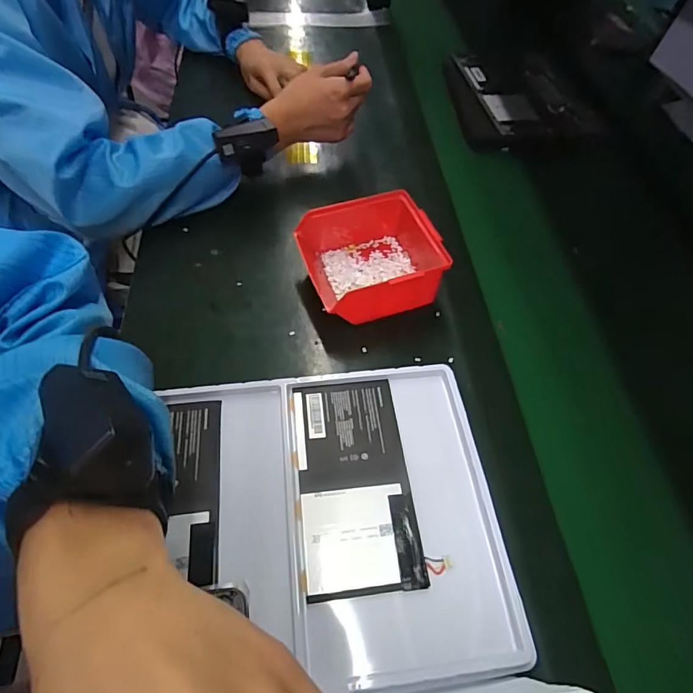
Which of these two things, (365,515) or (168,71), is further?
(168,71)

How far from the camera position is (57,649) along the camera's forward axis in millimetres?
153

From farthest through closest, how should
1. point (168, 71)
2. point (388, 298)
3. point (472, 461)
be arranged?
1. point (168, 71)
2. point (388, 298)
3. point (472, 461)

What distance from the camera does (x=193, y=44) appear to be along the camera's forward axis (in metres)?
0.770

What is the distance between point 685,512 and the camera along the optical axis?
491mm

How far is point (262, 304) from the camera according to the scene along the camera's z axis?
48.0 centimetres

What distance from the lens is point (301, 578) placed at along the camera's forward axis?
33.2 centimetres

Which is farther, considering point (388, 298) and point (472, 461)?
point (388, 298)

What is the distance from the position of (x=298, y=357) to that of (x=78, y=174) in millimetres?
300

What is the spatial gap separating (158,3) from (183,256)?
529mm

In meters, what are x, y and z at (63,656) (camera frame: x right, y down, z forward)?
(-0.096, 0.105, 0.151)

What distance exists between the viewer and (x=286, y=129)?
22.46 inches

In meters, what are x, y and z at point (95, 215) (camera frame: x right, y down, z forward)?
(-0.280, -0.146, 0.495)

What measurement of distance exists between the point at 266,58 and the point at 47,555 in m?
0.730

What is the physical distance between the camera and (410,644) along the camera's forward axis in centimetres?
31.5

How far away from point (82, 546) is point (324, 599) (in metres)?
0.201

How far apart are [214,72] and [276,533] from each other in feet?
2.527

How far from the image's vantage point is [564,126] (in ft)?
2.306

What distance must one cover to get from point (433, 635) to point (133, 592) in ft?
0.766

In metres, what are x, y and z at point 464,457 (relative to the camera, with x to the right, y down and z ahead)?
(0.105, 0.098, 0.394)

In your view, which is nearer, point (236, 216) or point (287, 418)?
point (287, 418)

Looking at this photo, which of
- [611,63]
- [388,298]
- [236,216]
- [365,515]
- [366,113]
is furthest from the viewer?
[611,63]

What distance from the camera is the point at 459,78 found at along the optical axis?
0.738m
